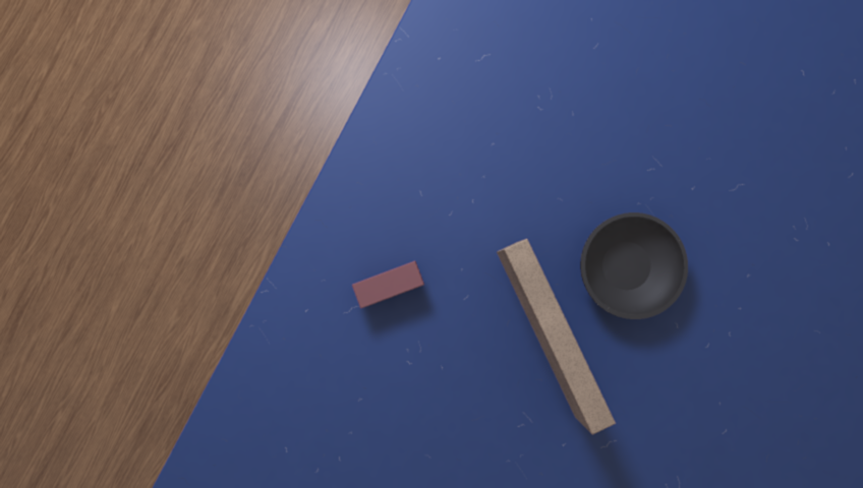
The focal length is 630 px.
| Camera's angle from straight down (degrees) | 3 |
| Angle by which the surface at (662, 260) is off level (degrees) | 29 |
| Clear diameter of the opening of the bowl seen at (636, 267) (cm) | 10.1 |
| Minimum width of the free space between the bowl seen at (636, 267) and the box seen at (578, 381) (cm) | 4.0 |
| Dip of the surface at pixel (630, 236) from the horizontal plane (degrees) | 25 |
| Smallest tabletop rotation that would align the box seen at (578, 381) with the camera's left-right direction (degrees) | 65 |
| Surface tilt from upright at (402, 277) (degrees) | 90 |
